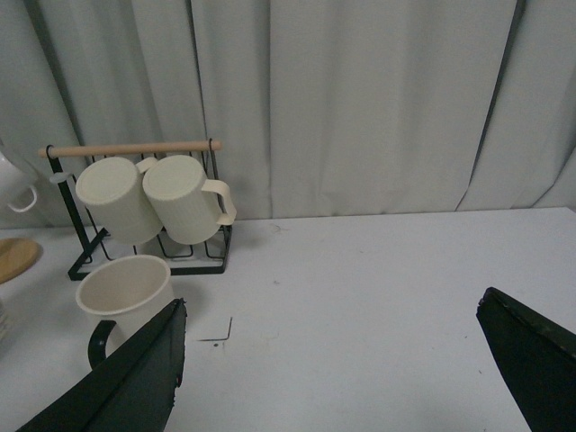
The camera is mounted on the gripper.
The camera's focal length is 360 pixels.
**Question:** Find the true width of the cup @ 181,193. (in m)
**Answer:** 0.086 m

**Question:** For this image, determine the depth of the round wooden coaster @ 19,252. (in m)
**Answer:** 0.569 m

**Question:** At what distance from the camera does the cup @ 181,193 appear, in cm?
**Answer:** 42.0 cm

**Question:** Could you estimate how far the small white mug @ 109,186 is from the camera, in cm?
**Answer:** 42.4 cm

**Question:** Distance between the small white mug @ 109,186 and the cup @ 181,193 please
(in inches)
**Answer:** 3.5 in

